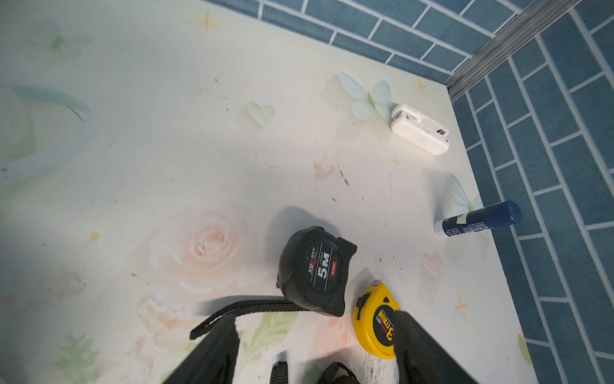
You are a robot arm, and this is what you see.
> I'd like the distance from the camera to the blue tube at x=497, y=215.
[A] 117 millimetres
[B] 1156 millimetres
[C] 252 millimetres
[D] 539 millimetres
C
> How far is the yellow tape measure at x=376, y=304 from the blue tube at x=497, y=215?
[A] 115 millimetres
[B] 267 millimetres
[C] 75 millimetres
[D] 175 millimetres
D
